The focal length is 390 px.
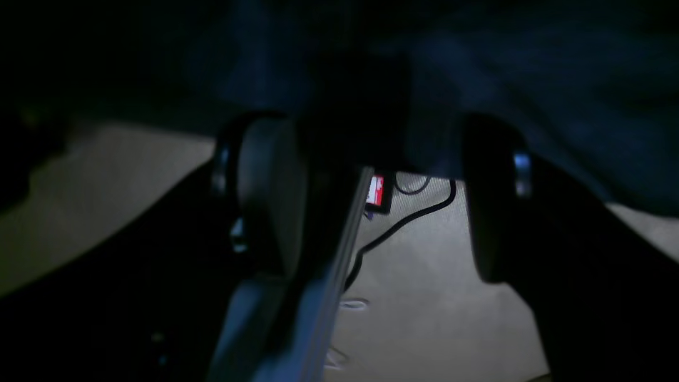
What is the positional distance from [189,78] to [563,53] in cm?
10.7

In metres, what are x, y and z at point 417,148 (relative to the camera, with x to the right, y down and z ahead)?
(0.024, -0.013, 0.117)

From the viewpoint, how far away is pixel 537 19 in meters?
0.091

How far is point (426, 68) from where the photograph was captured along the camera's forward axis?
0.339 feet

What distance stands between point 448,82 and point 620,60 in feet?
0.148

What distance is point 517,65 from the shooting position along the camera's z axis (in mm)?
98

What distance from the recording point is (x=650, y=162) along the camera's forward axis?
0.107m

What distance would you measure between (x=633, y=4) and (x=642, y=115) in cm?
3.2

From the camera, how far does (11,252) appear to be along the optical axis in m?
1.399

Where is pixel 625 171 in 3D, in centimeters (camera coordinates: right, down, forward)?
(8.6, -0.6, 10.9)

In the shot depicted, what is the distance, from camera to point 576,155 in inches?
4.28

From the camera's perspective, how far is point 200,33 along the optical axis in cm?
11.4

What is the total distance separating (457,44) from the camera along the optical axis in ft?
0.322

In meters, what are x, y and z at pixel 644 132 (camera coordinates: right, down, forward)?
(0.088, -0.017, 0.103)

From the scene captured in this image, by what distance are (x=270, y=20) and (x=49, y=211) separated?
1450 millimetres

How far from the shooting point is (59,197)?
123.9 centimetres

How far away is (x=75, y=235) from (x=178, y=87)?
1.422m
